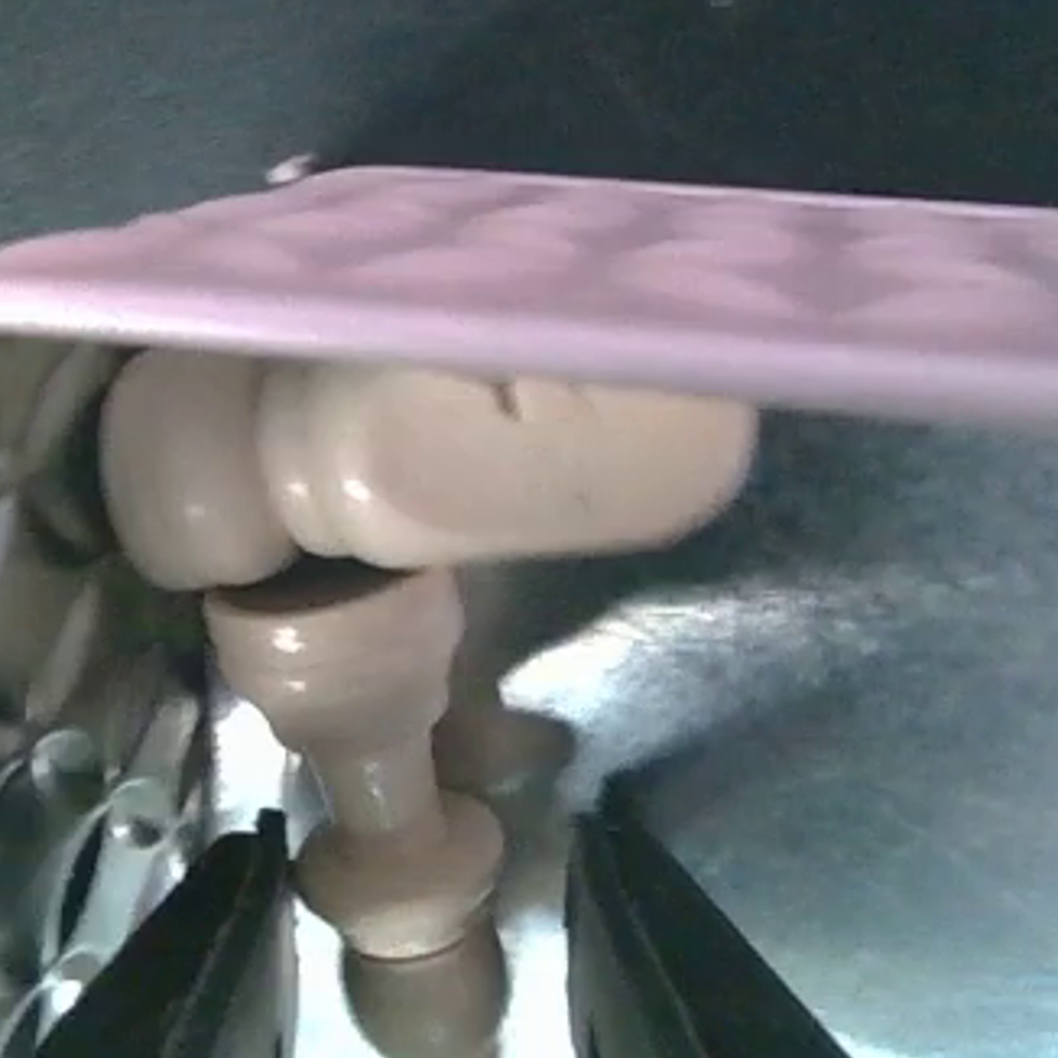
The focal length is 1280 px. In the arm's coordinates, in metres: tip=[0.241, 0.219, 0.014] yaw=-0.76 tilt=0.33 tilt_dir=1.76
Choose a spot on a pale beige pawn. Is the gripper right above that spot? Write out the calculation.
Pale beige pawn: at (241, 465)
Going straight down, the gripper lands at: (436, 894)
Error right in the picture ≈ -0.008 m
Error up in the picture ≈ 0.037 m
Picture right, in the arm's axes = (cos(yaw), sin(yaw)) = (cos(-0.76), sin(-0.76)) = (0.725, -0.689)
Picture up, in the arm's axes = (-sin(yaw), cos(yaw)) = (0.689, 0.725)
Move = error right × picture right + error up × picture up = -0.008 × (0.725, -0.689) + 0.037 × (0.689, 0.725) = (0.020, 0.032) m
New position = tip + move = (0.241, 0.219) + (0.020, 0.032) = (0.261, 0.251) m
Distance to move = √(0.020² + 0.032²) = 0.038 m
Lined up (within 0.02 m)? 0.038 ≥ 0.02, so no
